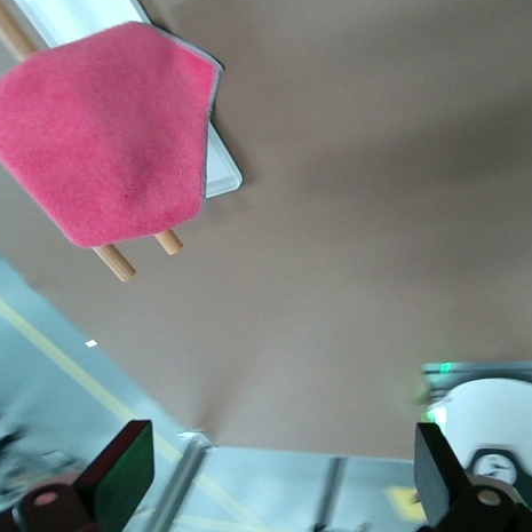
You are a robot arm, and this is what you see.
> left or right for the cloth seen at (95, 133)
left
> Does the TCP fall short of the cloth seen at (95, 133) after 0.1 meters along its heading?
yes
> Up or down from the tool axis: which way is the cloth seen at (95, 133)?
up
